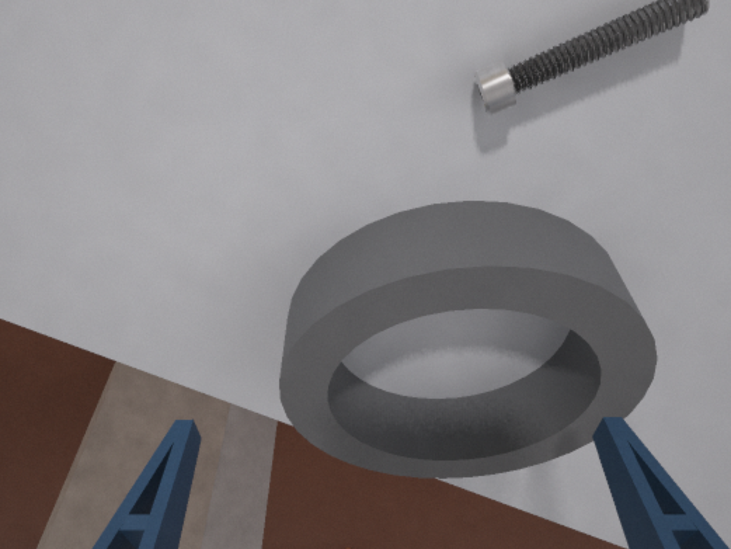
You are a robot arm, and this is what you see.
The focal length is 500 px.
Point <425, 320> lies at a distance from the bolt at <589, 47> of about 9cm.
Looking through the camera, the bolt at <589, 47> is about 9cm away.
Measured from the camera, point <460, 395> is 19cm away.
